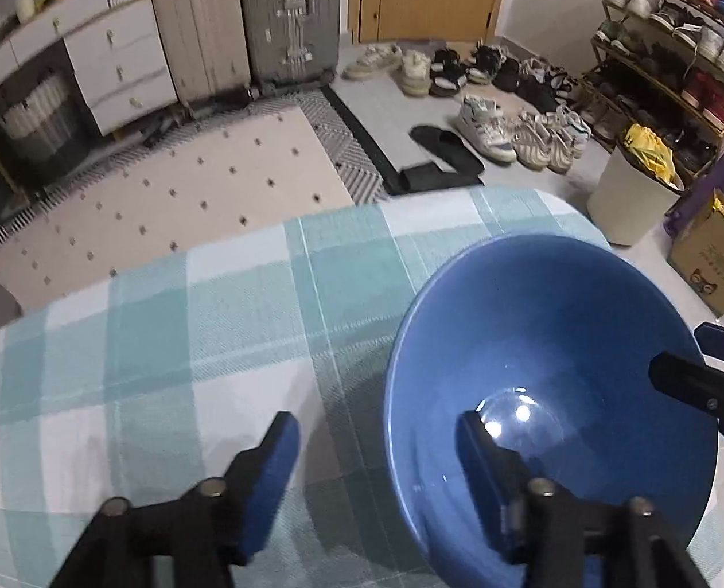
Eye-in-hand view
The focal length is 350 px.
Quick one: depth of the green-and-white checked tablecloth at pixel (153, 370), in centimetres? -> 19.4 centimetres
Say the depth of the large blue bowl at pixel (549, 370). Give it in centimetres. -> 17.7 centimetres
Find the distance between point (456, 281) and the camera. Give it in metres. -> 0.139 metres
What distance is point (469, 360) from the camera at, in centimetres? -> 16.4 centimetres
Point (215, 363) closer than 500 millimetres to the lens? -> Yes
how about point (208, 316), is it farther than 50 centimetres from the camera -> No
